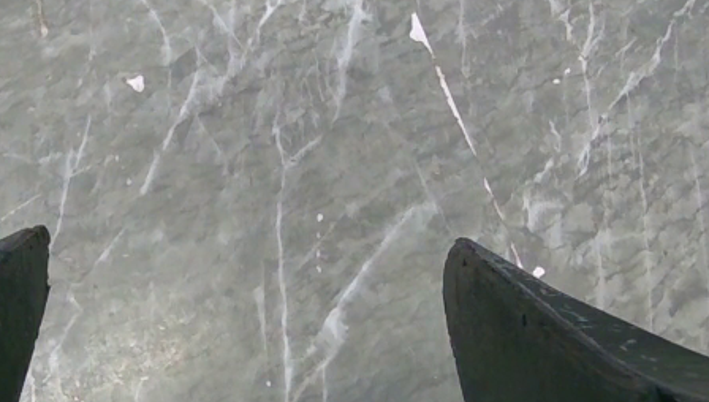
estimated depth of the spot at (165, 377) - 358 millimeters
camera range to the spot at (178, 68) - 403 millimeters
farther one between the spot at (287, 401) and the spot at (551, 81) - the spot at (551, 81)
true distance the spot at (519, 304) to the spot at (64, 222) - 320 millimeters
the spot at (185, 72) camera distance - 404 millimeters
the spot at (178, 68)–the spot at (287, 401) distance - 203 millimeters
